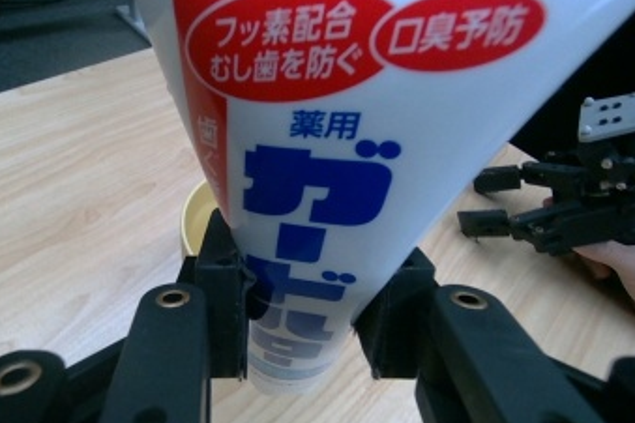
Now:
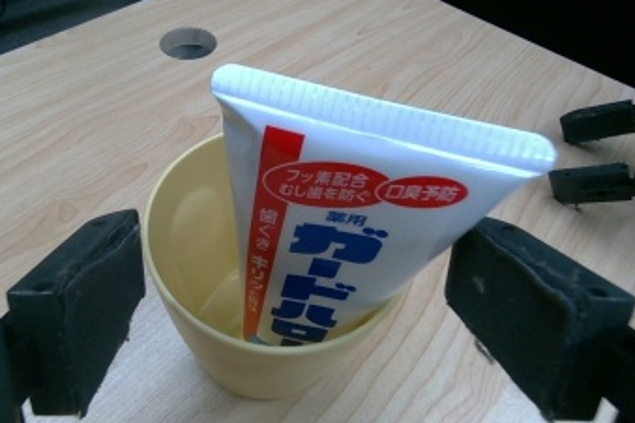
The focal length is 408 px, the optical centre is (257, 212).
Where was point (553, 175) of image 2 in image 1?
[460, 215]
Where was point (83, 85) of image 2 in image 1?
[103, 114]
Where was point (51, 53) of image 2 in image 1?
[76, 85]
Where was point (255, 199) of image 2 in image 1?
moved
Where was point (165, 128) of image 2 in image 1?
[170, 155]
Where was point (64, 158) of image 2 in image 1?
[89, 172]
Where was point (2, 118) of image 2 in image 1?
[37, 136]
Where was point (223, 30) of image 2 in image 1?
hidden
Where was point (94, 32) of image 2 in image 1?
[112, 71]
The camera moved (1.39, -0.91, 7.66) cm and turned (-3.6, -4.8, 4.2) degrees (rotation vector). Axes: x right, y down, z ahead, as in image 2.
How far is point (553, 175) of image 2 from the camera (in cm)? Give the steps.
Same point in image 1: (460, 215)
Lens distortion: small
Corrected for the turn = (460, 215) rotated by (3.6, 4.8, -4.2) degrees = (504, 172)
Disparity in x = 504 - 553 = -49 px
Pixels from centre = 504 - 257 = 247 px
Depth = (focal length * move right - pixels from centre * move ahead) / disparity = (408 * 1.39 - 247 * 7.66) / (-49) = (567.12 - 1892.02) / (-49) = -1324.9 / (-49) = 27.0 cm
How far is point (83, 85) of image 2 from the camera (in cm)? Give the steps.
Same point in image 1: (103, 114)
Lens distortion: small
Corrected for the turn = (103, 114) rotated by (3.6, 4.8, -4.2) degrees = (131, 100)
Disparity in x = 131 - 83 = 48 px
Pixels from centre = 131 - 257 = -126 px
Depth = (focal length * move right - pixels from centre * move ahead) / disparity = (408 * 1.39 - (-126) * 7.66) / 48 = (567.12 - (-965.16)) / 48 = 1532.28 / 48 = 31.9 cm
